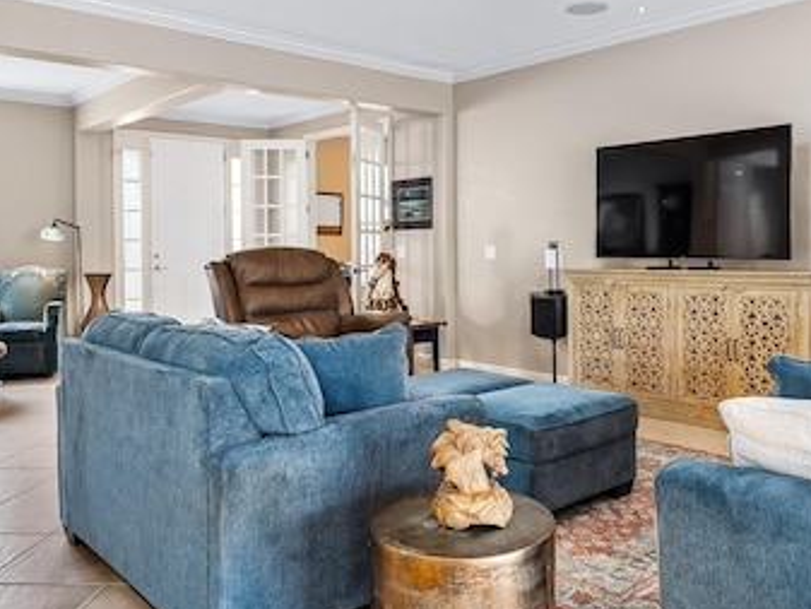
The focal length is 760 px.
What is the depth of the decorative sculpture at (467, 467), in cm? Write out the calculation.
Opposite edges: (459, 420), (459, 530)
Real span: about 26.0 cm
Span in the image = 530 - 420 = 110 px
Distance = focal length * real span / span in the image = 760 * 26.0 / 110 = 179.6 cm
